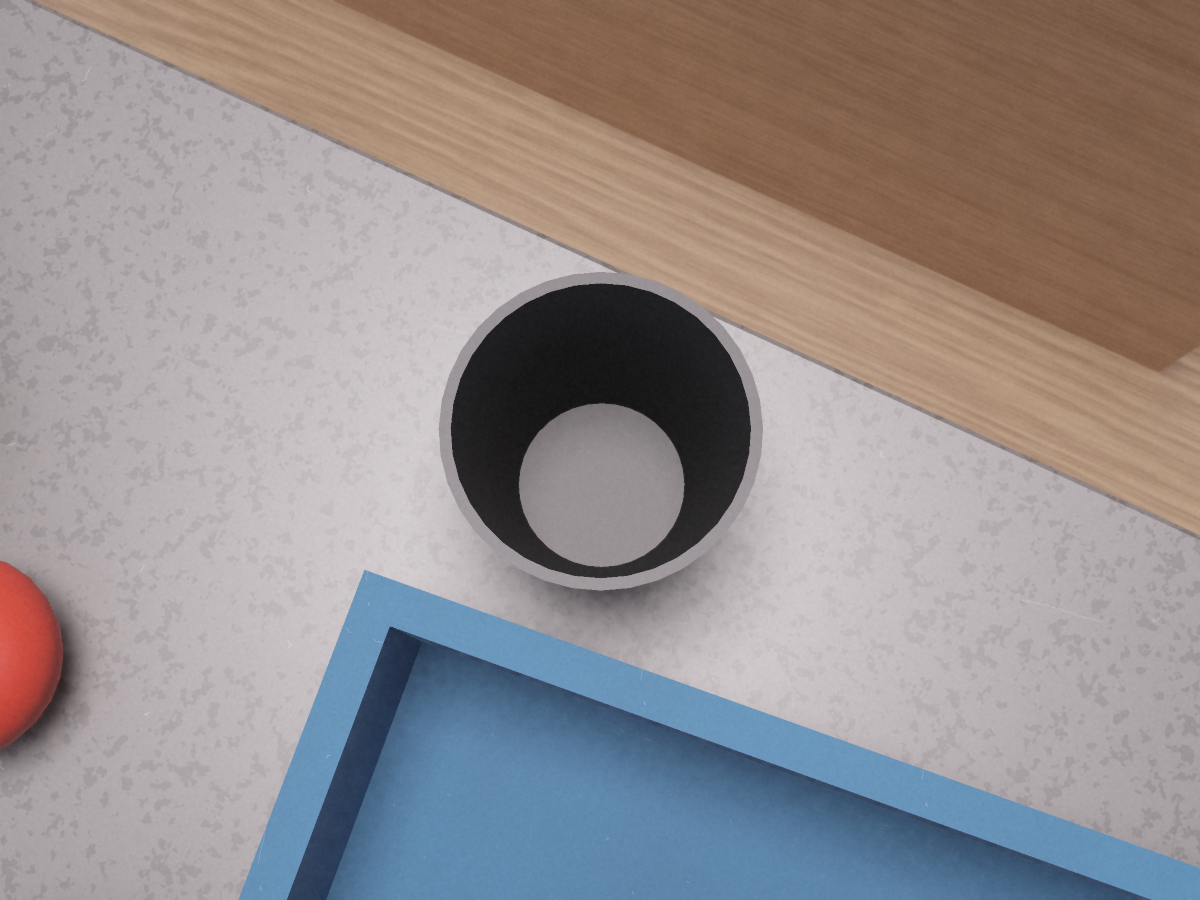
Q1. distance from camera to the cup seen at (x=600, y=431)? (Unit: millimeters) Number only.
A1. 481

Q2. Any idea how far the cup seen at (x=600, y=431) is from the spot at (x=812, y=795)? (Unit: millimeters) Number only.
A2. 126

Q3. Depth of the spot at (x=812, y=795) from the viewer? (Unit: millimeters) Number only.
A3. 463

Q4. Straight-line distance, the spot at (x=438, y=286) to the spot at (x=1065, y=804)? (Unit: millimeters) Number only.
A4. 248

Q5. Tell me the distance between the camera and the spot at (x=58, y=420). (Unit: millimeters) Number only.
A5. 487

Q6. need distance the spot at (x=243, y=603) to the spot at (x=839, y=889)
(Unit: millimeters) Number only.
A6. 197

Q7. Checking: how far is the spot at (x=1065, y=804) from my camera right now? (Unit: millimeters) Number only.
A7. 465

